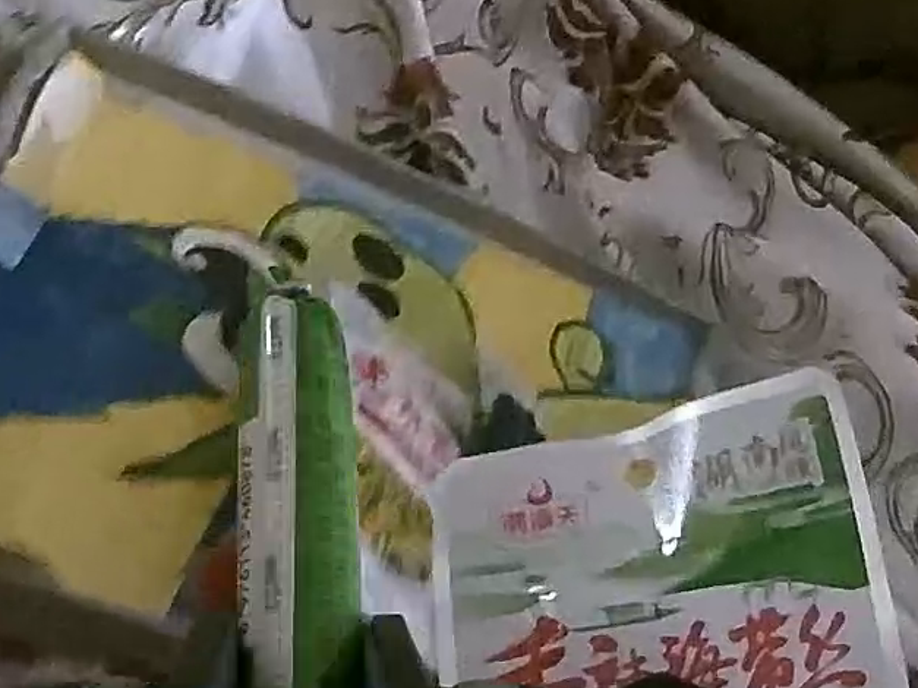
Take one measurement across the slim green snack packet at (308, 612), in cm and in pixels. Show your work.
Actual size ≈ 1.5 cm
Endpoints: (241, 612), (358, 612)
Size in pixels = 358 - 241 = 117 px
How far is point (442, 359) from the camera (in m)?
0.455
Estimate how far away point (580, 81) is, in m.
0.621
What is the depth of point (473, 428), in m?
0.420
